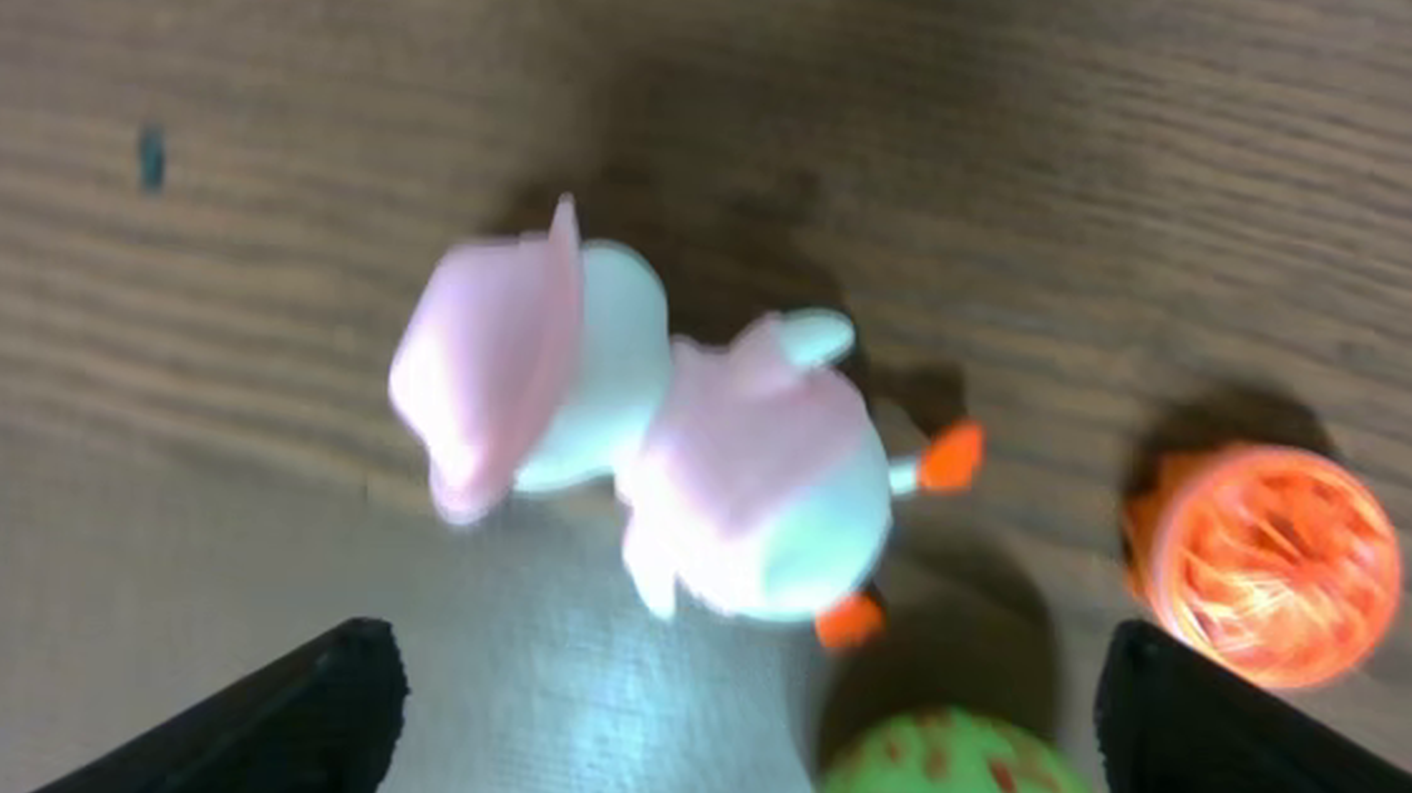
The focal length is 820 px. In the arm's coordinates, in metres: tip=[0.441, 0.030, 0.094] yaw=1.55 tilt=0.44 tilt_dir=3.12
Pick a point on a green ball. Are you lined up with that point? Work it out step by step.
Green ball: pixel (945, 769)
Where the gripper would land: (731, 549)
Error right in the picture ≈ 0.043 m
Error up in the picture ≈ -0.044 m
Picture right, in the arm's axes = (cos(yaw), sin(yaw)) = (cos(1.55), sin(1.55)) = (0.021, 1.000)
Picture up, in the arm's axes = (-sin(yaw), cos(yaw)) = (-1.000, 0.021)
Move = error right · picture right + error up · picture up = 0.043 · (0.021, 1.000) + (-0.044) · (-1.000, 0.021) = (0.045, 0.042) m
New position = tip + move = (0.441, 0.030) + (0.045, 0.042) = (0.486, 0.072) m
Distance to move = √(0.045² + 0.042²) = 0.062 m
Lined up (within 0.02 m)? 0.062 ≥ 0.02, so no
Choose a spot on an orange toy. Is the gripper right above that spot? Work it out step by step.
Orange toy: pixel (1264, 552)
Where the gripper would land: (731, 549)
Error right in the picture ≈ 0.114 m
Error up in the picture ≈ -0.004 m
Picture right, in the arm's axes = (cos(yaw), sin(yaw)) = (cos(1.55), sin(1.55)) = (0.021, 1.000)
Picture up, in the arm's axes = (-sin(yaw), cos(yaw)) = (-1.000, 0.021)
Move = error right · picture right + error up · picture up = 0.114 · (0.021, 1.000) + (-0.004) · (-1.000, 0.021) = (0.006, 0.114) m
New position = tip + move = (0.441, 0.030) + (0.006, 0.114) = (0.447, 0.144) m
Distance to move = √(0.006² + 0.114²) = 0.114 m
Lined up (within 0.02 m)? 0.114 ≥ 0.02, so no
